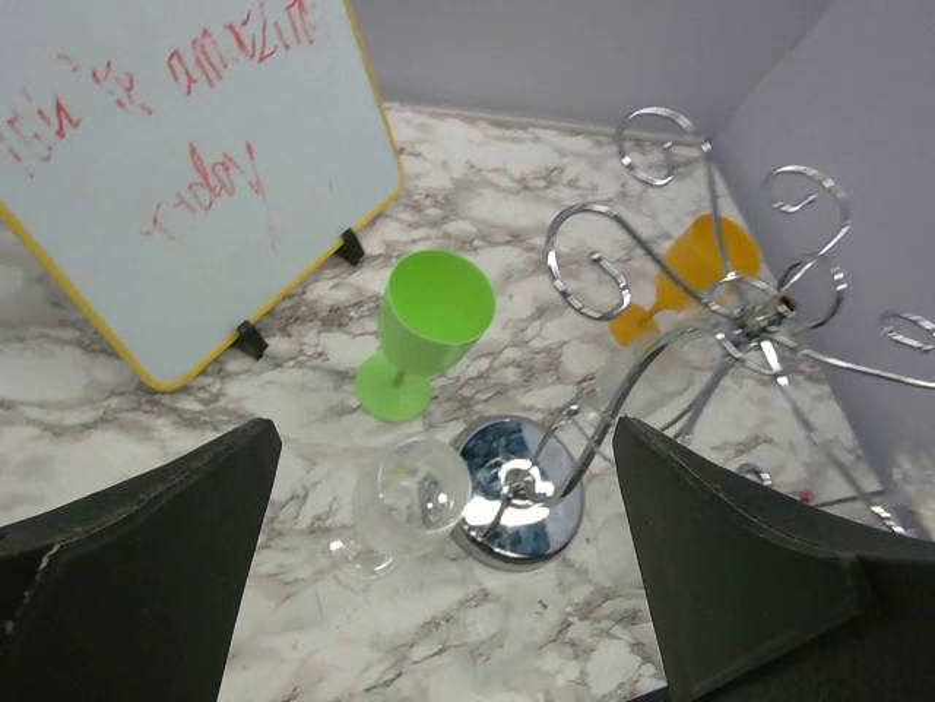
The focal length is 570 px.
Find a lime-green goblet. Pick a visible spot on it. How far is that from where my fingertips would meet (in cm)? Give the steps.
Where the fingertips would meet: pixel (446, 430), depth ≈ 14.9 cm
Lime-green goblet: pixel (440, 303), depth ≈ 46.4 cm
Ahead = object depth − fingertip depth = 46.4 − 14.9 = 31.5 cm
Right of the fingertips ≈ -1.9 cm
Down from the fingertips ≈ -6.3 cm
Straight-line distance = √(ahead² + right² + down²) = √(31.5² + (-1.9)² + (-6.3)²) = 32.2 cm
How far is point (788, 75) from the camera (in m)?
0.855
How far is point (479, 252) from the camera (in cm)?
67.7
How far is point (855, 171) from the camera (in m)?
0.777
